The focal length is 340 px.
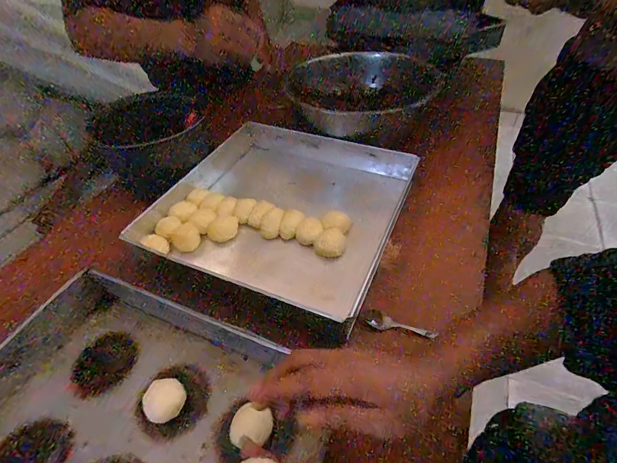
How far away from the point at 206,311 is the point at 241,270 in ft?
0.50

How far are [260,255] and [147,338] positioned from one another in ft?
0.75

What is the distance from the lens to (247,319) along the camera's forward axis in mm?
458

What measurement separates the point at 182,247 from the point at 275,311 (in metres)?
0.25

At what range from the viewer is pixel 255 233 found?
24.84 inches

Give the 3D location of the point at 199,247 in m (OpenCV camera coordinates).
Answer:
(-0.199, 0.030, 0.618)

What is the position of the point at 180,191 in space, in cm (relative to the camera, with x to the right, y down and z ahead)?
(-25.2, -7.8, 66.3)

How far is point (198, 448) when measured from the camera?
396 millimetres

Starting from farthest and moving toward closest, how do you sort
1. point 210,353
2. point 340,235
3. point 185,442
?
point 340,235
point 210,353
point 185,442

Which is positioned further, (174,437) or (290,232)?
(290,232)

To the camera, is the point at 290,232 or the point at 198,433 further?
the point at 290,232

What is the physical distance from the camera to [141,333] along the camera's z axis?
460 mm

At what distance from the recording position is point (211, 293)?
47.0cm

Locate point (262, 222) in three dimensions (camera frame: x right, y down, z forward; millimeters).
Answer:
(-87, -17, 635)

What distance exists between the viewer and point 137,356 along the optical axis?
1.481 ft

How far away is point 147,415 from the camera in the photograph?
413mm

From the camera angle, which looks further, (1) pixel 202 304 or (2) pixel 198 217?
(2) pixel 198 217

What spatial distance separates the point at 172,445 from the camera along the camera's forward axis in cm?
39.7

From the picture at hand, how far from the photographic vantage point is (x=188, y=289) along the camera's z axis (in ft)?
1.54

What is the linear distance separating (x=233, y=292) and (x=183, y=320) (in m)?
0.08

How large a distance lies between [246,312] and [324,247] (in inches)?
8.03

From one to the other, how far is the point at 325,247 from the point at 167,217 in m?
0.30

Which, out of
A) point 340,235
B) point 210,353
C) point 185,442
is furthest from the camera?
point 340,235
